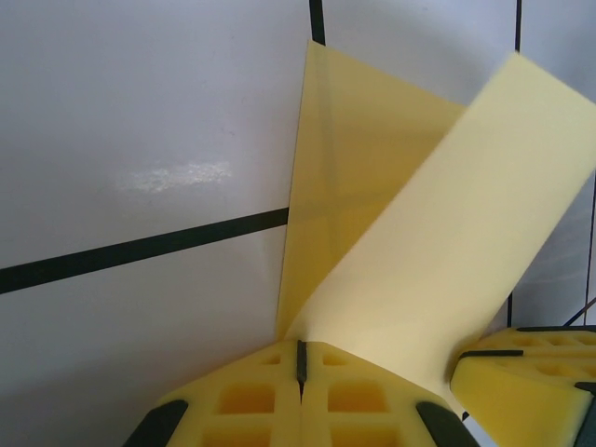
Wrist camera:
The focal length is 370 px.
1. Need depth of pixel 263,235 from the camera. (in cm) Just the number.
8.5
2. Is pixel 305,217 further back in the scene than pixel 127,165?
Yes.
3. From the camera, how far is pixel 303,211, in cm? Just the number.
9.1
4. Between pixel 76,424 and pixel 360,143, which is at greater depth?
pixel 360,143
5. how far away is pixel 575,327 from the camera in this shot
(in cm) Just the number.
15.4
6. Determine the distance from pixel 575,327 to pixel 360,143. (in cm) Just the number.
13.2
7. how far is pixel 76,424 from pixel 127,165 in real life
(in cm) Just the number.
4.9
